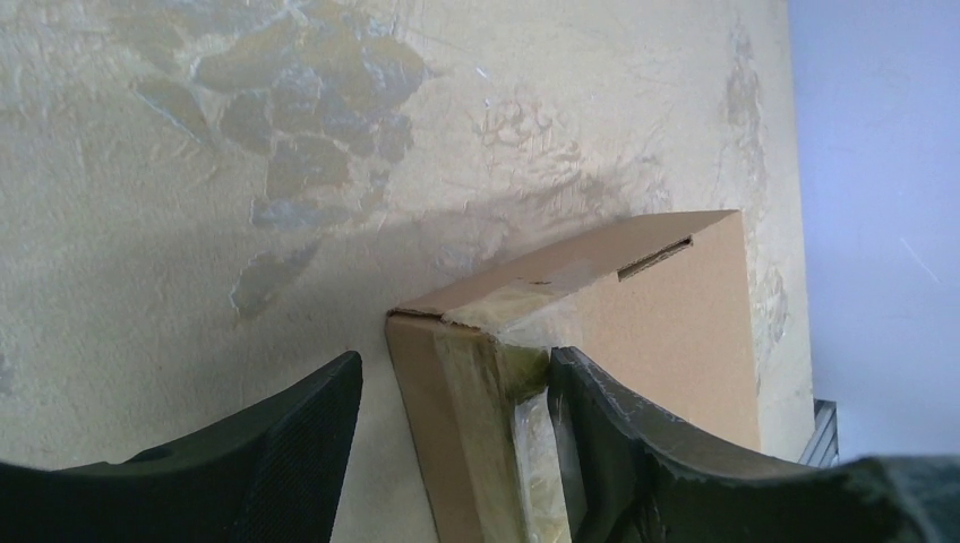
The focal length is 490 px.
- How far forward until the jaws are level with the box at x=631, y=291 in inches? Digits only.
= 1.4
- Is it a move to the right to line the TCP up with the box? Answer yes or no.
= yes
